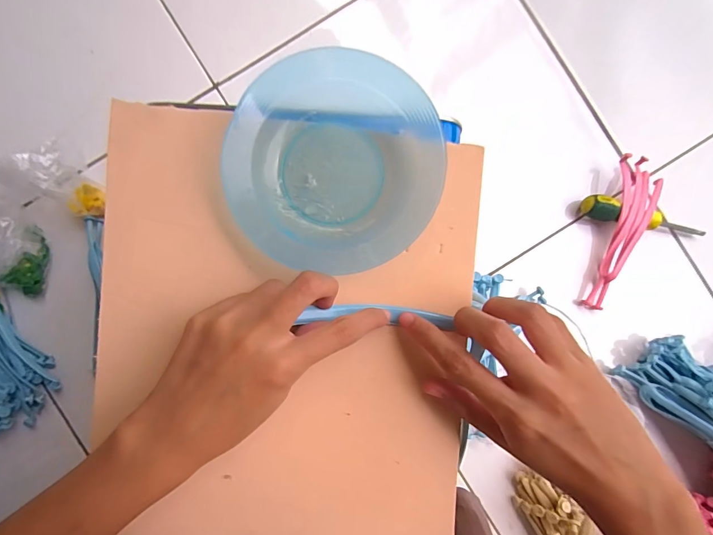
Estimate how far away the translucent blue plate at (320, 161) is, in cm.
23.3
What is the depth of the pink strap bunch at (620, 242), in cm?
47.6
